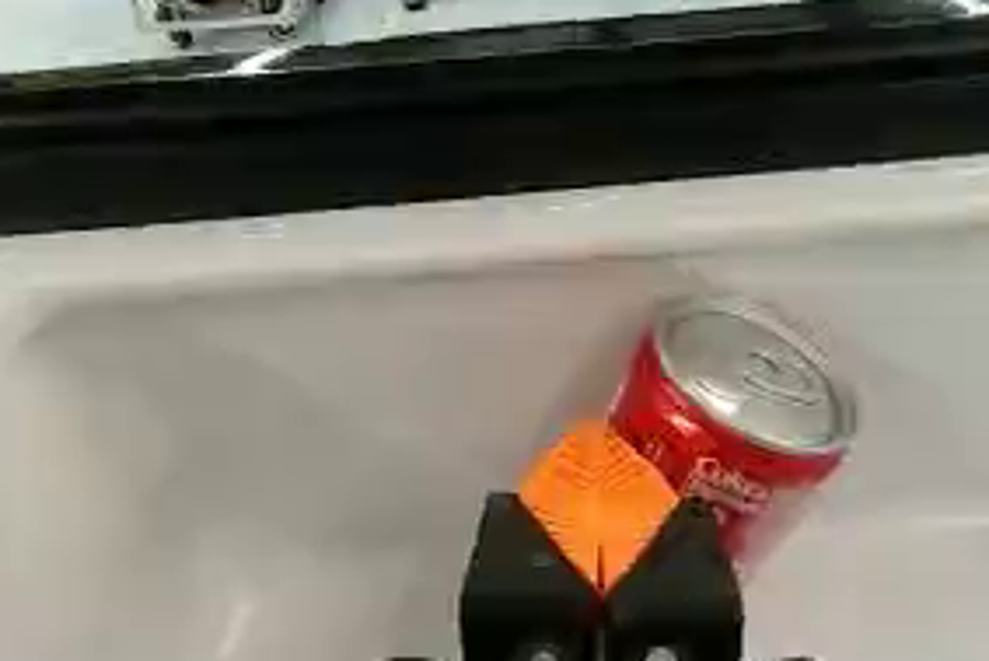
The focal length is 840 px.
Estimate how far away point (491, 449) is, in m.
0.23
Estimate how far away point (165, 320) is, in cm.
19.9
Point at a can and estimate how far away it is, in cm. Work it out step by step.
Location: (735, 407)
Edges: (652, 332), (810, 491)
Size in the image = √((810 - 652)² + (491 - 332)²) = 224 px
Actual size ≈ 5.0 cm
Distance = focal length · actual size / size in the image = 840 · 5.0 / 224 = 18.8 cm
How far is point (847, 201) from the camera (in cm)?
17.0
